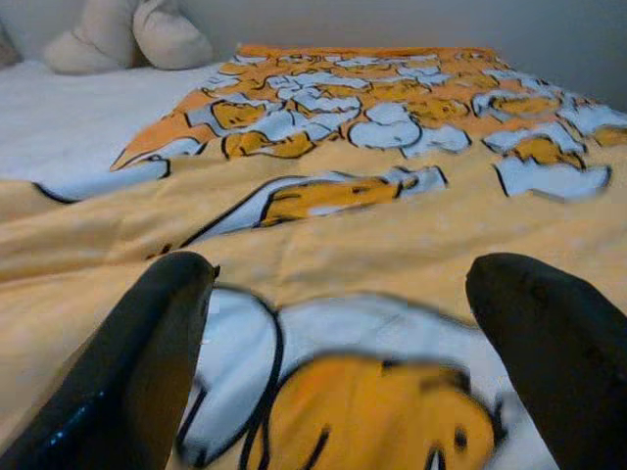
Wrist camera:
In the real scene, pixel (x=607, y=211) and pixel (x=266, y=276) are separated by 31.8 centimetres, point to point.
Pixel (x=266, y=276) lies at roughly 30.4 centimetres from the camera.
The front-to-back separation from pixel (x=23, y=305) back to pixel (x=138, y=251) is 5.1 centimetres.
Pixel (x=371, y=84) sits 88.2 centimetres from the camera.
